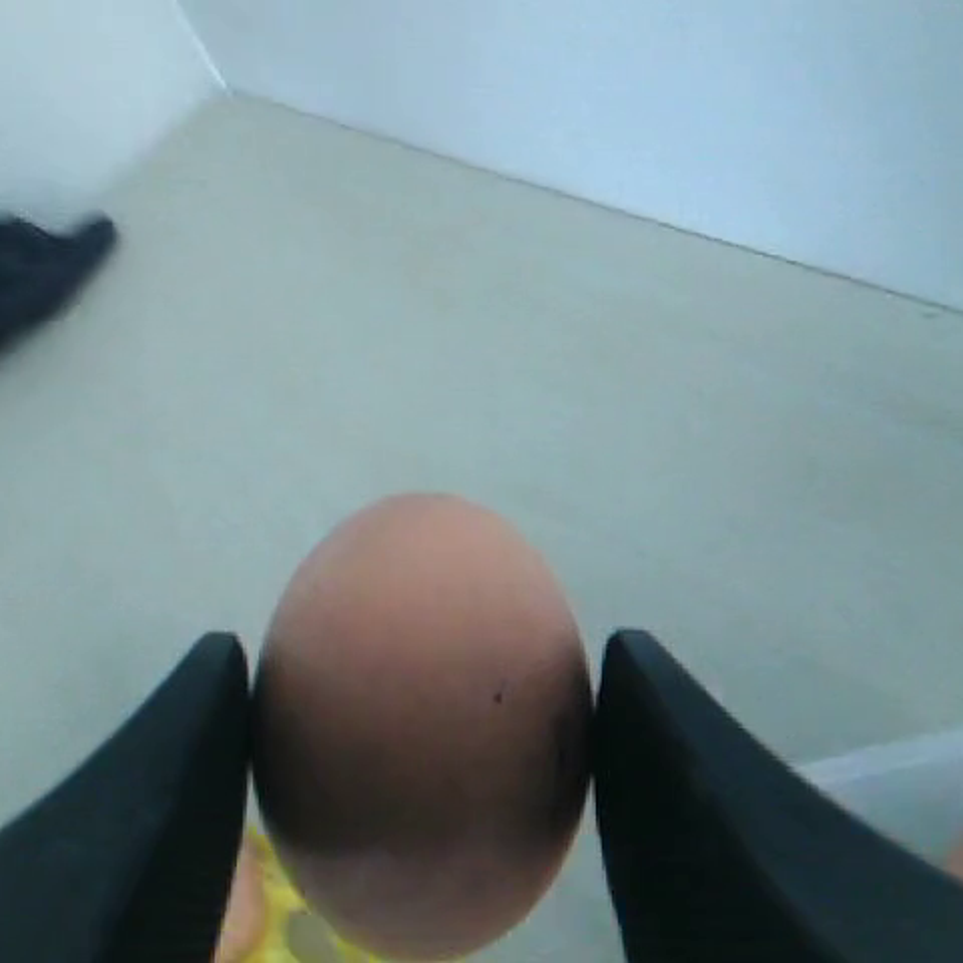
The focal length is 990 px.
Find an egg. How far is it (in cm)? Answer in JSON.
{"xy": [426, 703], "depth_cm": 10.5}
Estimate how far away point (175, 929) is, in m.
0.088
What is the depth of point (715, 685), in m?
0.353
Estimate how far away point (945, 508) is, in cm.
36.0
